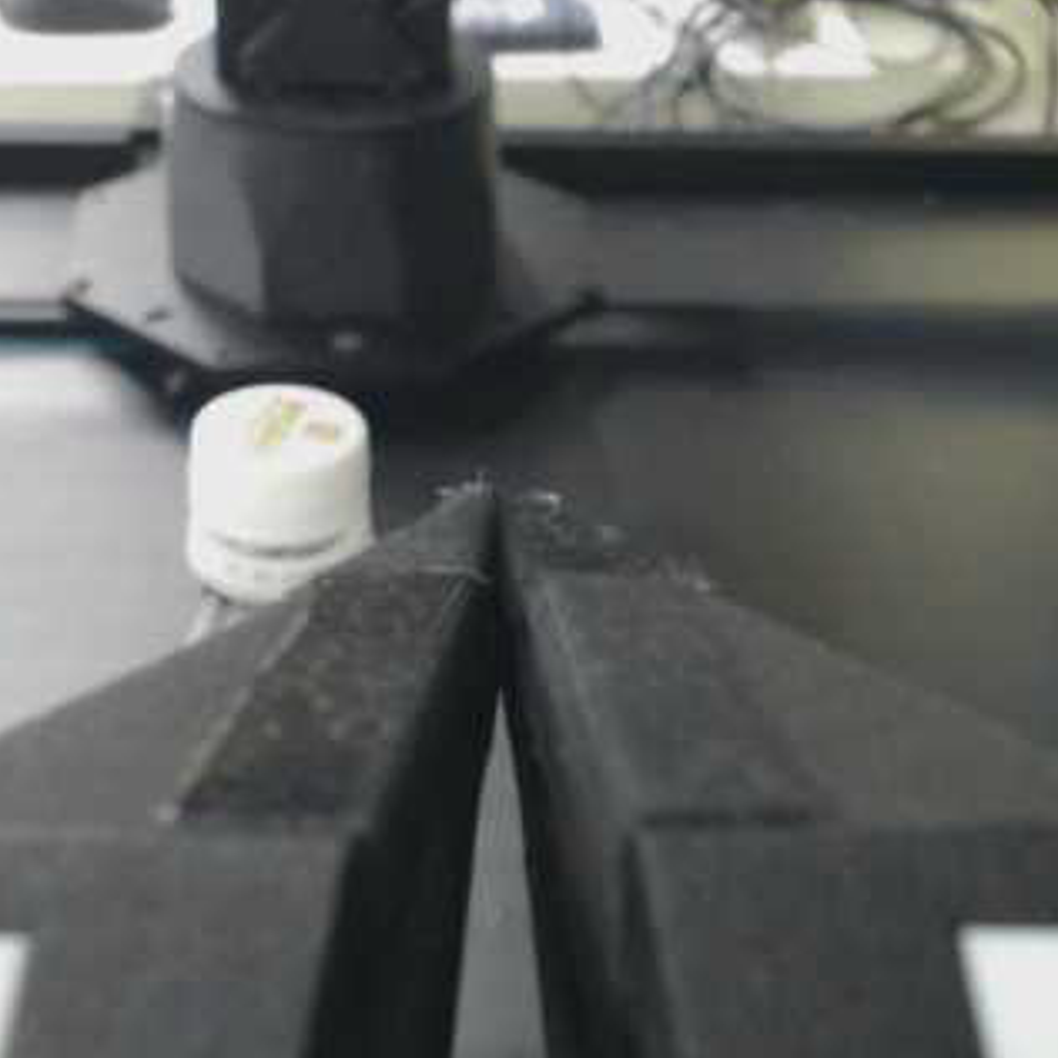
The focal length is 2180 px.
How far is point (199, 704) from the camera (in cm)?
10.6
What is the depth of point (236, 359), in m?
0.69
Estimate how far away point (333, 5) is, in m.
0.65
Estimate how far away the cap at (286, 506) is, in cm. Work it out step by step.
True size: about 3.3 cm
Opposite edges: (187, 510), (371, 503)
Apparent size = sqrt((371 - 187)^2 + (510 - 503)^2) = 184 px
Distance from the camera = focal length * true size / apparent size = 2180 * 3.3 / 184 = 39.1 cm
